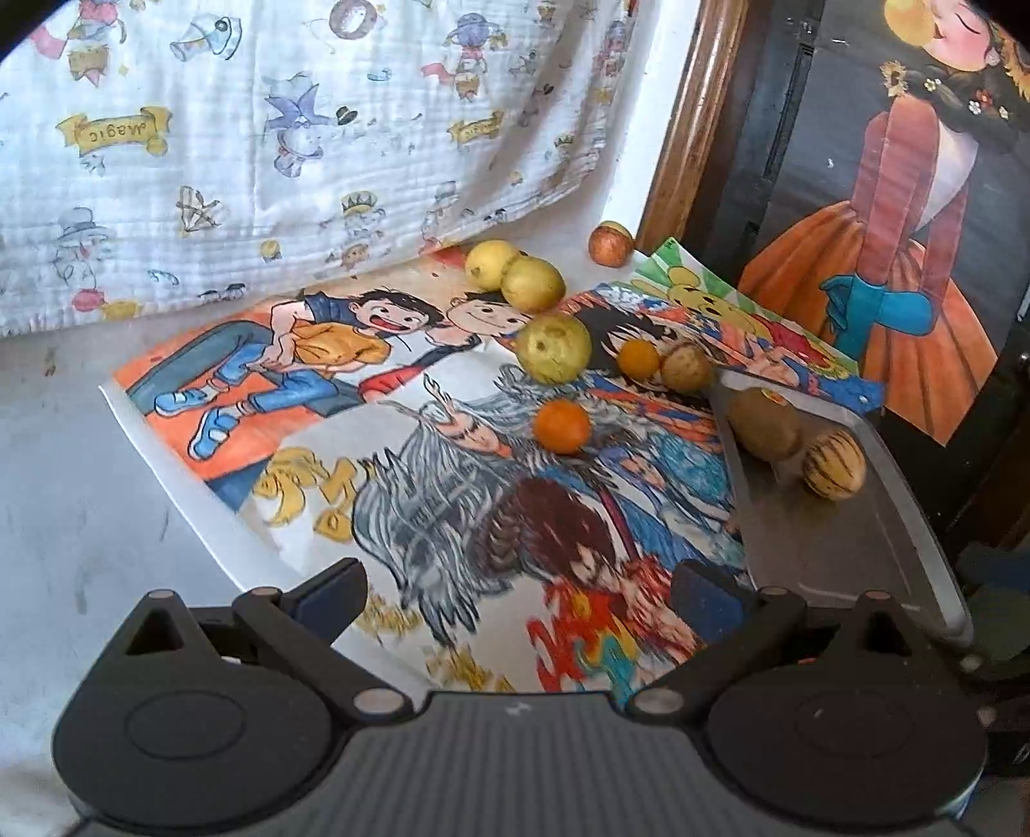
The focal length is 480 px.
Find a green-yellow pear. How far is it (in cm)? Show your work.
Pixel: (554, 348)
Opposite edges: (527, 373), (582, 323)
Size in the image = √((582 - 527)² + (373 - 323)²) = 74 px
Actual size ≈ 5.1 cm
Depth = focal length · actual size / size in the image = 480 · 5.1 / 74 = 33.1 cm
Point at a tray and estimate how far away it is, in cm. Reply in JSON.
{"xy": [831, 548], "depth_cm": 26.1}
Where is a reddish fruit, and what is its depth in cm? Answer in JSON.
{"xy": [612, 243], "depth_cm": 63.2}
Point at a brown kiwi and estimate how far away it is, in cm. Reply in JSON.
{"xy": [763, 422], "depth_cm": 30.5}
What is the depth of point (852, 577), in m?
0.242
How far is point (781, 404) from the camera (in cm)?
30.3
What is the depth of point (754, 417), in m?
0.310
